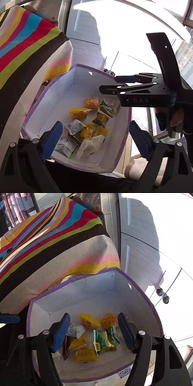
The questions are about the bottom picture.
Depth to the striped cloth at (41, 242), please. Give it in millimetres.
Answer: Around 219 millimetres.
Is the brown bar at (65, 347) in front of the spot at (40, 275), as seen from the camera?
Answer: nope
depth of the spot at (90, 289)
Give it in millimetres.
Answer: Close to 309 millimetres.
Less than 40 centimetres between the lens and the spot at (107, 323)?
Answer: yep
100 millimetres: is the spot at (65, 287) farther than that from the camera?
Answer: yep
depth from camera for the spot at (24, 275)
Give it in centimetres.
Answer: About 16 centimetres from the camera.
